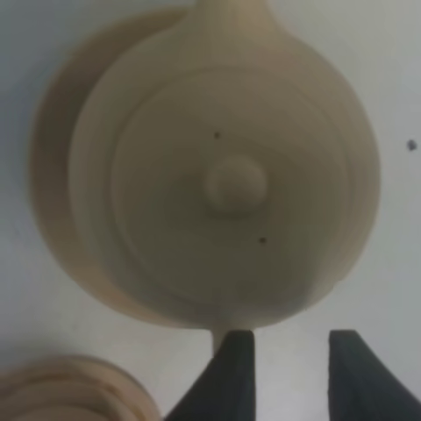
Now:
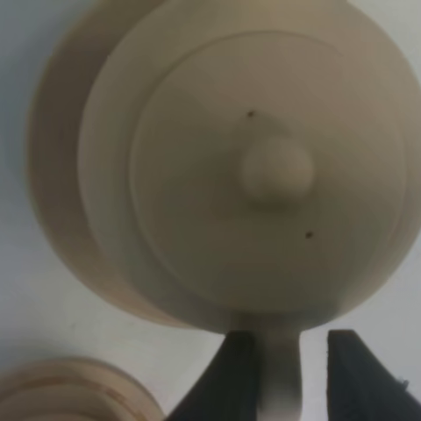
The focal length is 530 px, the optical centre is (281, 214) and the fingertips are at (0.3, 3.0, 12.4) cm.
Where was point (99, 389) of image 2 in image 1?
[98, 385]
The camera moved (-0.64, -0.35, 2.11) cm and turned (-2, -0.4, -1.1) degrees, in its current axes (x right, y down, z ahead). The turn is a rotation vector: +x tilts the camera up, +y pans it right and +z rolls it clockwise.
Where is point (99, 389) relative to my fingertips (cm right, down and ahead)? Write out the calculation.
Same point in image 1: (98, 385)
Lens distortion: small
Without the rotation = (98, 385) rotated by (2, 0.4, 1.1) degrees = (101, 361)
Parallax in y = 361 - 389 = -28 px
Pixels from centre = 361 - 214 = 147 px
Depth = (focal length * move down - pixels from centre * move ahead) / parallax = (530 * (-0.35) - 147 * 2.11) / (-28) = (-185.5 - 310.17) / (-28) = -495.67 / (-28) = 17.7 cm
Right of the camera = (x - centre x) * depth / focal length = (99 - 281) * 17.7 / 530 = -6.1 cm
Down from the camera = (y - centre y) * depth / focal length = (389 - 214) * 17.7 / 530 = 5.8 cm
From the fingertips = (right, down, depth) - fingertips = (-6.1, 5.8, 17.7) - (0.3, 3.0, 12.4) = (-6.4, 2.8, 5.3) cm
If I closed now, would that point be between the fingertips? no
